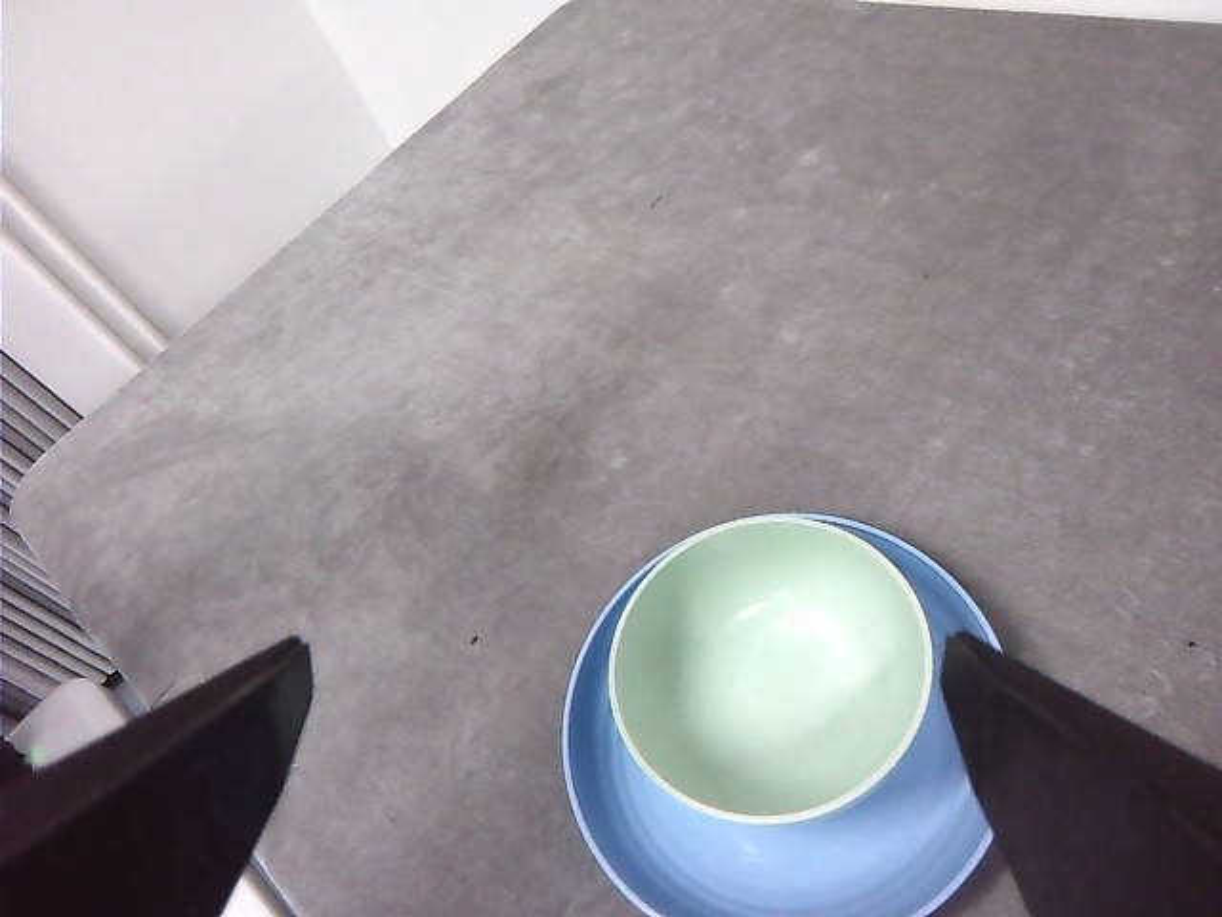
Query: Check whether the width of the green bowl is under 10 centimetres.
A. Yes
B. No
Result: B
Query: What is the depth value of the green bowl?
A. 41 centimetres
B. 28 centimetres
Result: A
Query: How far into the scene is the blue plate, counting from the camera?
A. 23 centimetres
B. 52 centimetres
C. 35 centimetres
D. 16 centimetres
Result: C
